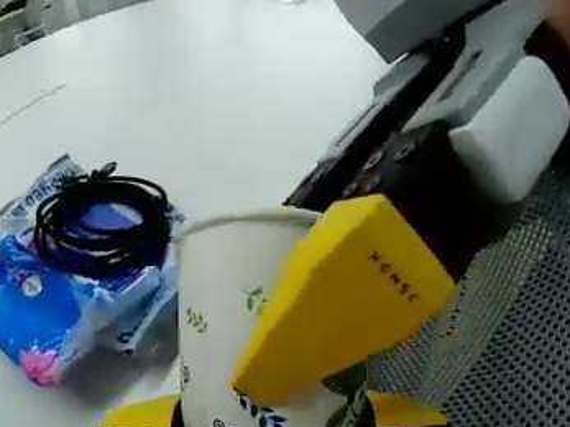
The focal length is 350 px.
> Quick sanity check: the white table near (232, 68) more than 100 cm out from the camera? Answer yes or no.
no
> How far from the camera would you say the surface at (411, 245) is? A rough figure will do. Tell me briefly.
The camera is separated from the surface at (411, 245) by 6 cm.
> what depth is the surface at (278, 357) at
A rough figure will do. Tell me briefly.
In camera coordinates, the surface at (278, 357) has a depth of 7 cm.
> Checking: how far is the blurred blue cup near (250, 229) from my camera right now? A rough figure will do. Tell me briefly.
I can't tell, because I don't see any blurred blue cup.
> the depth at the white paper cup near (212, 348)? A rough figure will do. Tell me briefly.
The distance from the camera to the white paper cup near (212, 348) is 8 cm.
